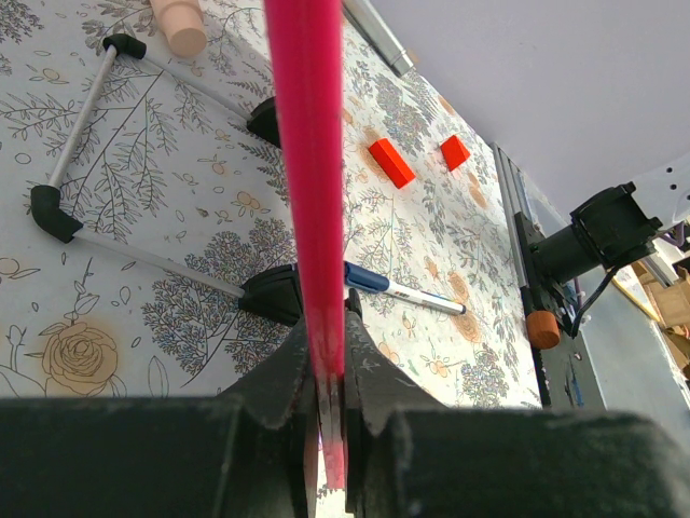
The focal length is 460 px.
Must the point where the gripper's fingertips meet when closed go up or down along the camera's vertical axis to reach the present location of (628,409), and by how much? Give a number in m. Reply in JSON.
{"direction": "down", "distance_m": 0.169}

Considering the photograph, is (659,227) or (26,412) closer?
(26,412)

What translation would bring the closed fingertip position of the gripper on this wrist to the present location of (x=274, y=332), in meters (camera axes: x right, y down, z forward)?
(-0.033, 0.019, 0.098)

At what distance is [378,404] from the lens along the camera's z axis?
7.6cm

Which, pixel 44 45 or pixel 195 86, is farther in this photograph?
pixel 195 86

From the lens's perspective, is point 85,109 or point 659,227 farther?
point 659,227

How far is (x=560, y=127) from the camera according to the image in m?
0.814

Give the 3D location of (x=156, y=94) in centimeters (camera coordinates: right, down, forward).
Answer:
(-11.5, -10.0, 28.1)

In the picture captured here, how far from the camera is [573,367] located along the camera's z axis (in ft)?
1.703

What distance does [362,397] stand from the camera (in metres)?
0.080

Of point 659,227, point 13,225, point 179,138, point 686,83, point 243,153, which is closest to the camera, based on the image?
point 13,225

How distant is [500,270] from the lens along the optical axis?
531 millimetres

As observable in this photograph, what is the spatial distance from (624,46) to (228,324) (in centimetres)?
78.2

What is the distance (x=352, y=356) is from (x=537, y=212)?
768 millimetres

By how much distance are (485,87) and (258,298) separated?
0.684 m

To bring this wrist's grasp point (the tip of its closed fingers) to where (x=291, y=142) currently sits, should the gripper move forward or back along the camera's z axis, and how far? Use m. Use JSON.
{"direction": "back", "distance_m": 0.098}

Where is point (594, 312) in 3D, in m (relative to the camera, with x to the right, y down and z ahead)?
(0.382, 0.082, 0.712)

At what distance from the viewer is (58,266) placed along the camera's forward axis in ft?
0.606

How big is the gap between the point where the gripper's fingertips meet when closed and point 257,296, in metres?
0.095

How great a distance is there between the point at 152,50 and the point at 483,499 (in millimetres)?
336

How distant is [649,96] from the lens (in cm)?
76.3

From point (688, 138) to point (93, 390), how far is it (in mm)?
969

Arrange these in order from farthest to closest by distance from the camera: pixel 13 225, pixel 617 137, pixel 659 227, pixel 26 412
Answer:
pixel 617 137 > pixel 659 227 > pixel 13 225 > pixel 26 412

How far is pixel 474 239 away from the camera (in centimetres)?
52.5

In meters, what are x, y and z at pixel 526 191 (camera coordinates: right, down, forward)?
(0.318, -0.118, 0.816)

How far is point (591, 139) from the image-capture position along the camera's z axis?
0.822m

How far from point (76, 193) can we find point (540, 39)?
0.740 meters
